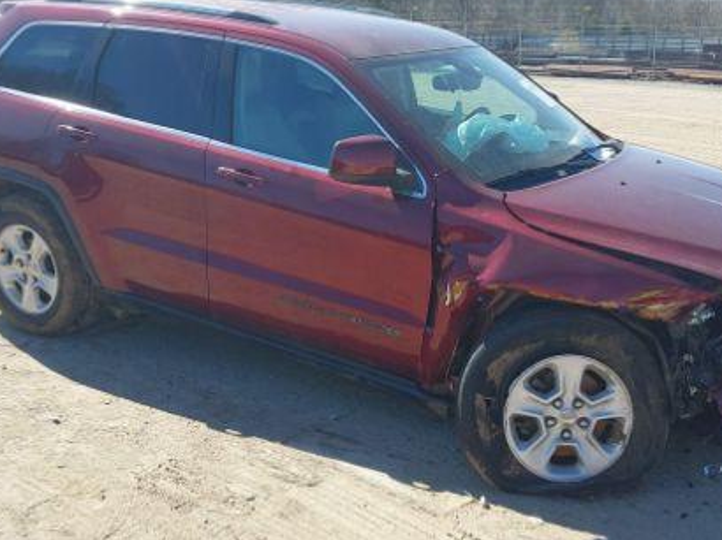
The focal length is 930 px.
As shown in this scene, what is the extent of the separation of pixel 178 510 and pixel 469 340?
1.36 m

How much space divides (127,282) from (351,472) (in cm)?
177

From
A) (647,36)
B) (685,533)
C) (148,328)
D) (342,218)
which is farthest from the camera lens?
(647,36)

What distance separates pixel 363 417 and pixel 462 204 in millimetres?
1258

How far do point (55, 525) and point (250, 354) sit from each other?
70.8 inches

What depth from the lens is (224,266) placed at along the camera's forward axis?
461cm

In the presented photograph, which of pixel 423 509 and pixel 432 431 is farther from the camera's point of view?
pixel 432 431

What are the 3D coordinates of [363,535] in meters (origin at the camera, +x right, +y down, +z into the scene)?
(0.01, 1.01, 3.57)

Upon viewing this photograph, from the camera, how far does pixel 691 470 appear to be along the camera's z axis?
400cm

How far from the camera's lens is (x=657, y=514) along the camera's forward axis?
3.66 meters

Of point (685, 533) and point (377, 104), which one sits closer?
point (685, 533)

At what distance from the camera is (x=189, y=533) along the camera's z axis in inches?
142

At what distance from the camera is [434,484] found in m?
3.95

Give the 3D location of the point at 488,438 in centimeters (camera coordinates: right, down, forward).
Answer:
(52, 69, 381)

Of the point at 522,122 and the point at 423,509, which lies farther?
the point at 522,122

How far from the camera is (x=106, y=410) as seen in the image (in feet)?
15.3

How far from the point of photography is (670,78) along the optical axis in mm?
30527

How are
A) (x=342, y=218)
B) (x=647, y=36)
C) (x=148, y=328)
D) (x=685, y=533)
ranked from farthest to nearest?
(x=647, y=36) → (x=148, y=328) → (x=342, y=218) → (x=685, y=533)

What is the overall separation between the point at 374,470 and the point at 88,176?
7.31 feet

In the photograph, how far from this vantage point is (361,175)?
398 centimetres

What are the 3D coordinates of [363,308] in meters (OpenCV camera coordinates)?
(0.01, 0.17, 4.17)

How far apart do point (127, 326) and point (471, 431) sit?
271cm

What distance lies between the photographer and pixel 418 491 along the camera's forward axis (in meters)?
3.89
